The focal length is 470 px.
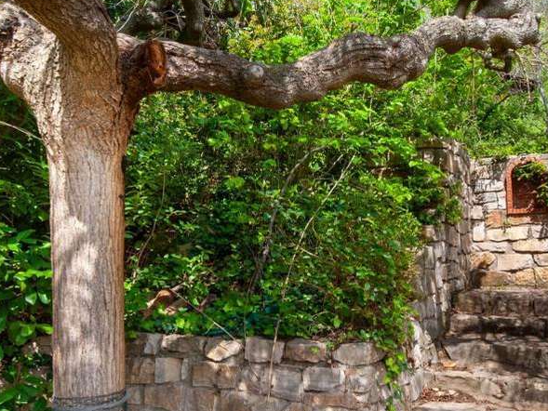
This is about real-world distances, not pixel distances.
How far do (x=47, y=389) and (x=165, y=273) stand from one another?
986 mm

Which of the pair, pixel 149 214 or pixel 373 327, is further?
pixel 149 214

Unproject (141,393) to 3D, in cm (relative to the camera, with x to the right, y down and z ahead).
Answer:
(-91, 131, 320)

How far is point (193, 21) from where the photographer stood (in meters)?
3.98

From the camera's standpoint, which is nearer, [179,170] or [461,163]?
[179,170]

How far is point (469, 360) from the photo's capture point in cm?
351

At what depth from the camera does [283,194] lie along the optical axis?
10.3ft

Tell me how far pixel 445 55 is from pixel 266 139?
2.52 metres

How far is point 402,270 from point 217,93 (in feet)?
5.21

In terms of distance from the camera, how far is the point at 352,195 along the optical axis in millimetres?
2974

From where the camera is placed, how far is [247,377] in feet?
9.37

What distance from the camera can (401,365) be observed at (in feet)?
9.30

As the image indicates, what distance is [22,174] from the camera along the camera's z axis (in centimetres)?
349

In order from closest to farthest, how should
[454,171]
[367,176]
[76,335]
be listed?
[76,335] → [367,176] → [454,171]

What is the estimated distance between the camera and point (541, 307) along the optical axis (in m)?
3.75

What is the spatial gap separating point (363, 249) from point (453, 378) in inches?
54.9

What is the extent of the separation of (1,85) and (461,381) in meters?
3.82

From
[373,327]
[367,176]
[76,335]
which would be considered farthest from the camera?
[367,176]

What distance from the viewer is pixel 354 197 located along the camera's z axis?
116 inches

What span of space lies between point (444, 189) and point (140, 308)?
108 inches

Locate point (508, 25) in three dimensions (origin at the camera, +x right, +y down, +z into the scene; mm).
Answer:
(1524, -1148, 3132)

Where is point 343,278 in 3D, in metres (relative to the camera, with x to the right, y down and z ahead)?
(0.43, 0.45, 2.81)
